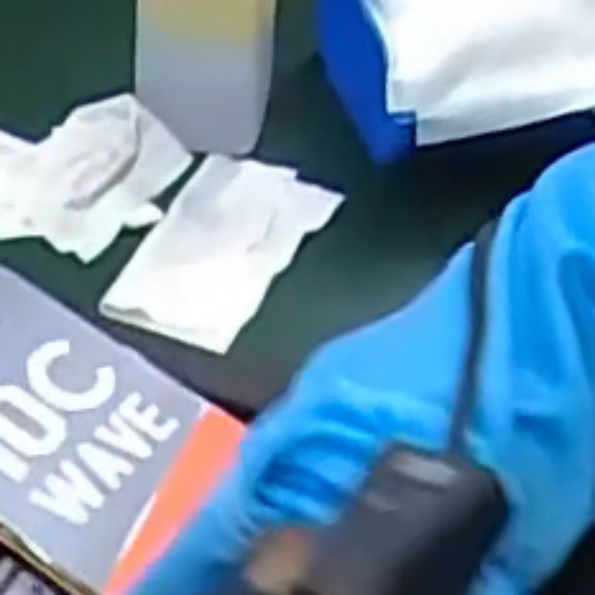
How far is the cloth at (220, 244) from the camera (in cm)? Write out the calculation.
Endpoints: (285, 166), (154, 333)
Real size ≈ 8.1 cm
Size in the image = √((285 − 154)² + (333 − 166)²) = 212 px
Focal length ≈ 1450 px
Depth = focal length × real size ÷ size in the image = 1450 × 8.1 ÷ 212 = 55.4 cm
